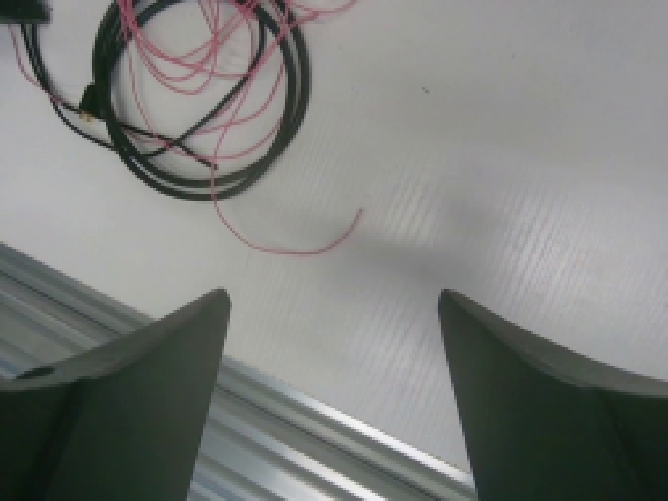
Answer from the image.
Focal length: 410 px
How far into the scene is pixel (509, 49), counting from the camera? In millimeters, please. 219mm
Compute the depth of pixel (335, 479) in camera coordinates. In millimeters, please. 270mm
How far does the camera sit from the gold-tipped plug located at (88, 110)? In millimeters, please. 284mm
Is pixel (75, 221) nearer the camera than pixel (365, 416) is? no
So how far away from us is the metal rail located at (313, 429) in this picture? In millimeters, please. 274mm
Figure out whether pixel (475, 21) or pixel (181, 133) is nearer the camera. pixel (475, 21)
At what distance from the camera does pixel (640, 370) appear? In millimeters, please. 215mm
